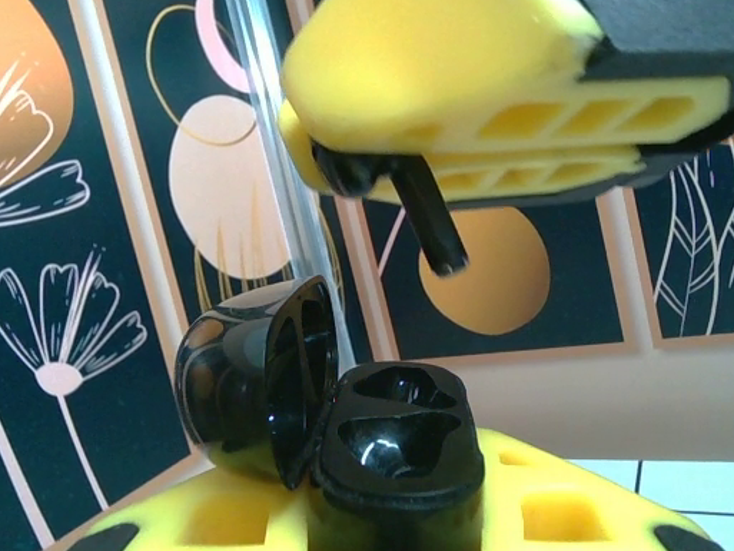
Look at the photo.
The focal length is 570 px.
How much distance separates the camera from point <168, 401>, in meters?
0.627 metres
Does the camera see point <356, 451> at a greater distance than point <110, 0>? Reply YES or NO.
NO
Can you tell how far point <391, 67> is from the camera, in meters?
0.070 metres
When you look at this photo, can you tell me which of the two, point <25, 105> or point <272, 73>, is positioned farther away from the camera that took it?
point <272, 73>
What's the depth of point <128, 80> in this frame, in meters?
0.640 metres
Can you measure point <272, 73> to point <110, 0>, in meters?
0.232 metres
